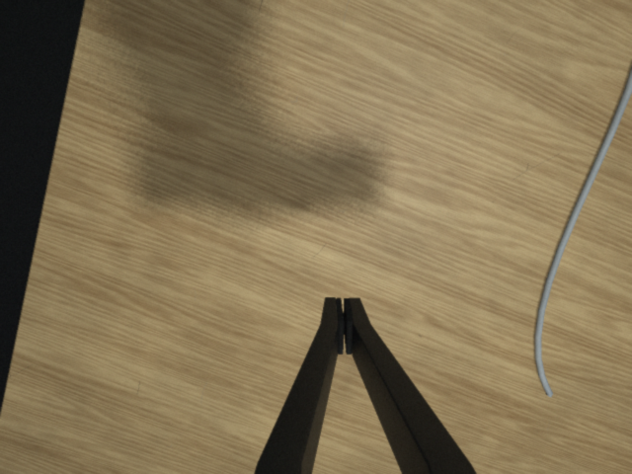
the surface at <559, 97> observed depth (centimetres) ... 27
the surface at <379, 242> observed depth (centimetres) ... 30
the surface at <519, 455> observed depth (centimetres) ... 36
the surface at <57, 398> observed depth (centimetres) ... 35
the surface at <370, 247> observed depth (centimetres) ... 31
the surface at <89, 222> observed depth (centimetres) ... 31
